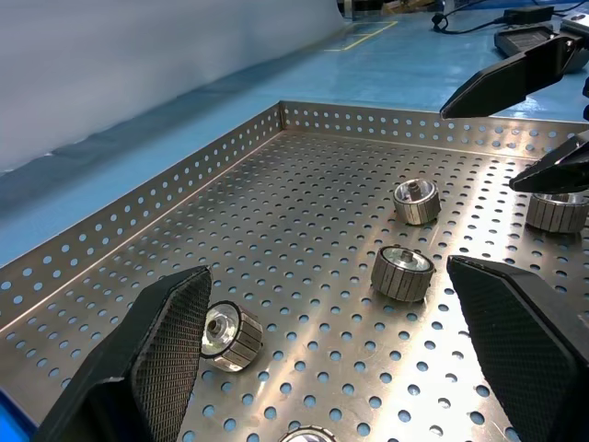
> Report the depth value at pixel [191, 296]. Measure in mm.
Somewhere near 89 millimeters.
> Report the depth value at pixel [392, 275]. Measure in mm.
Somewhere near 225 millimeters.
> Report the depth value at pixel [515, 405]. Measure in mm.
Somewhere near 73 millimeters.
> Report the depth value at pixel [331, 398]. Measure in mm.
Somewhere near 189 millimeters.
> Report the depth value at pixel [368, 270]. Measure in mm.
Somewhere near 261 millimeters.
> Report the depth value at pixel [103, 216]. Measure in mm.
Somewhere near 304 millimeters.
